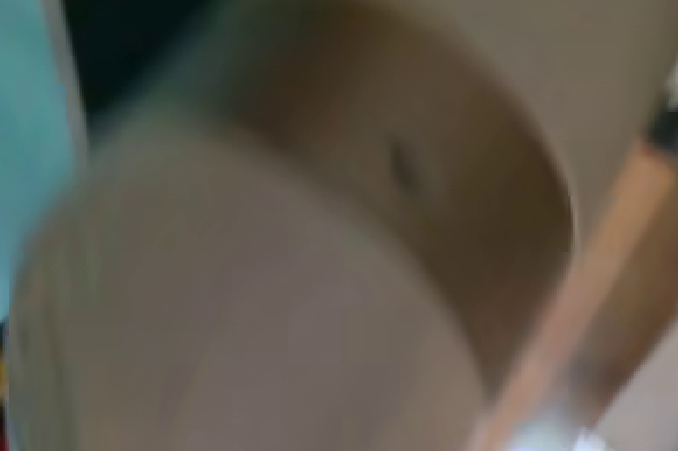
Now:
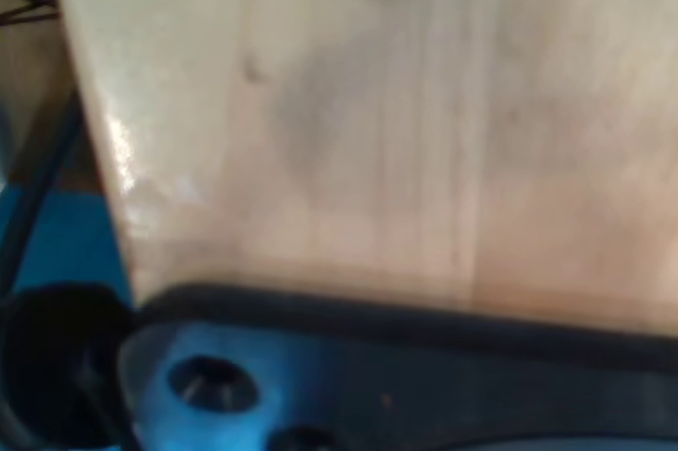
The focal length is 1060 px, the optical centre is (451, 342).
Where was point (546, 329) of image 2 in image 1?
out of view
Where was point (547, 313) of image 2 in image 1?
out of view
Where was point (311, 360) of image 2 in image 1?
out of view
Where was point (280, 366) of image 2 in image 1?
out of view
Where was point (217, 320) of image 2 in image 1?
out of view
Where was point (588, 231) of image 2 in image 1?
out of view
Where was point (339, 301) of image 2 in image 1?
out of view
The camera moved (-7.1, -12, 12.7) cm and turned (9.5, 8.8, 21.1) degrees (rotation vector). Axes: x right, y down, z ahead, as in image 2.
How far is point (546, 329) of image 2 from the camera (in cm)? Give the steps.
Same point in image 1: out of view, so can't triangulate
Depth by eye: about 13.1 cm
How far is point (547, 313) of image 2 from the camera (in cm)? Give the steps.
Same point in image 1: out of view, so can't triangulate
Depth by eye: about 13.0 cm
